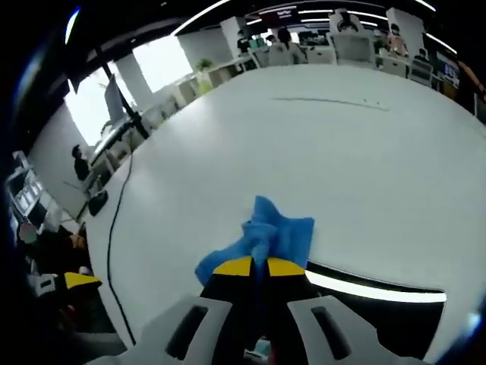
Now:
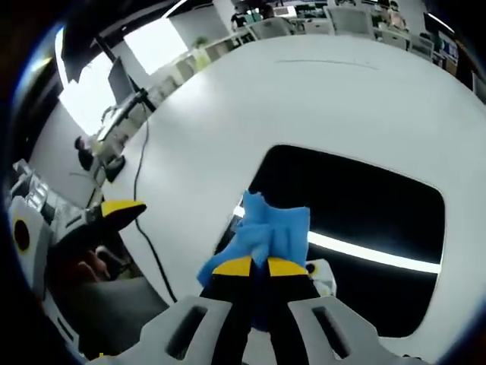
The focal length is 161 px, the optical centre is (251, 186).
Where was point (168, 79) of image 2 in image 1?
[170, 99]
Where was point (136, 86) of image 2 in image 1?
[130, 109]
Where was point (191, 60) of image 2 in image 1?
[194, 83]
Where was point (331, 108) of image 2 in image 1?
[332, 177]
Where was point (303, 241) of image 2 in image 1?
moved
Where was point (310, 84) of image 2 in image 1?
[309, 134]
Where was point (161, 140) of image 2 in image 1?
[139, 185]
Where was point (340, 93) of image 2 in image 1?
[345, 150]
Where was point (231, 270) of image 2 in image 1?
on the gripper
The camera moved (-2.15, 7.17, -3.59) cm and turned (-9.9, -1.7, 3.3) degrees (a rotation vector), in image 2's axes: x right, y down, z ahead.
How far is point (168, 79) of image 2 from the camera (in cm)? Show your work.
In image 1: (170, 99)
Lens distortion: too large to triangulate
Depth by eye ~ 326.4 cm
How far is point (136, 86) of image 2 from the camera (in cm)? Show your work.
In image 1: (130, 109)
Lens distortion: too large to triangulate
Depth by eye ~ 55.5 cm
